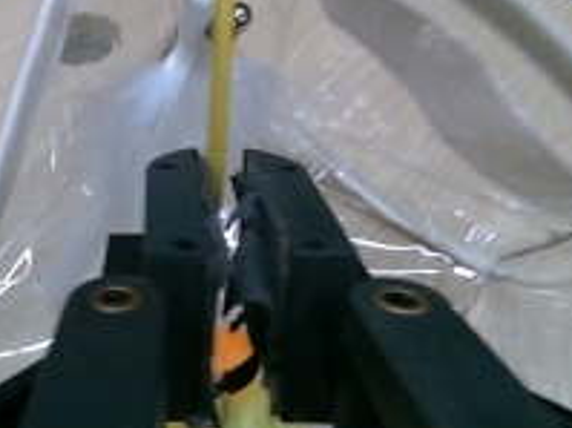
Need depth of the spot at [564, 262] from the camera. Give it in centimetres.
Approximately 33.7 cm.
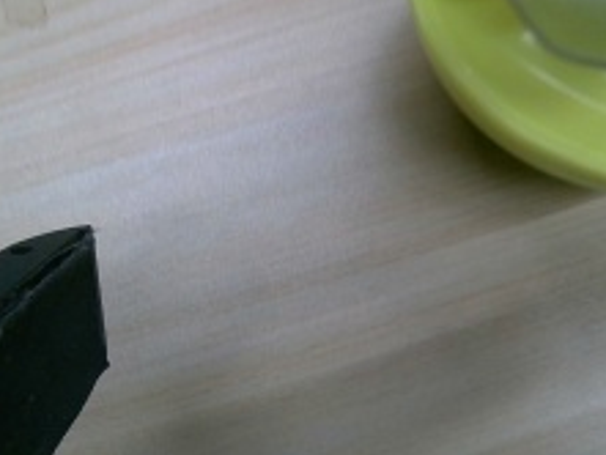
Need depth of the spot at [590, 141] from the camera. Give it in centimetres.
Approximately 9.1 cm.
